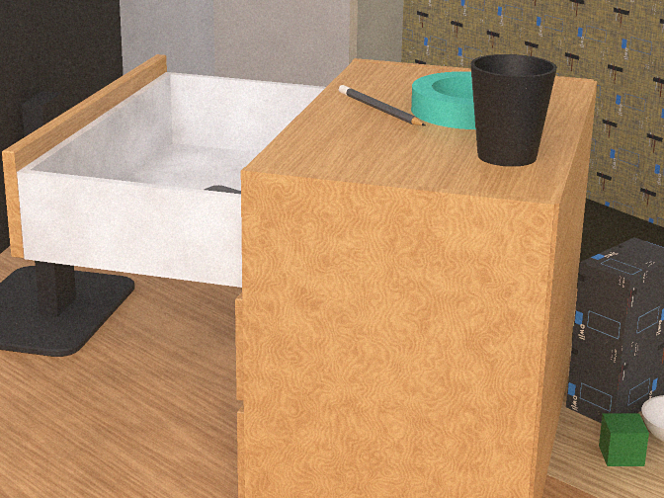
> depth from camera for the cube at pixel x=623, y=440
1.31m.
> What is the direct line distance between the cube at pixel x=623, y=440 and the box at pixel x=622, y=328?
0.12m.
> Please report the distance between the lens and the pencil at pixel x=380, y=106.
1.24m.
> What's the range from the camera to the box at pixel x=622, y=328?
1.34m.
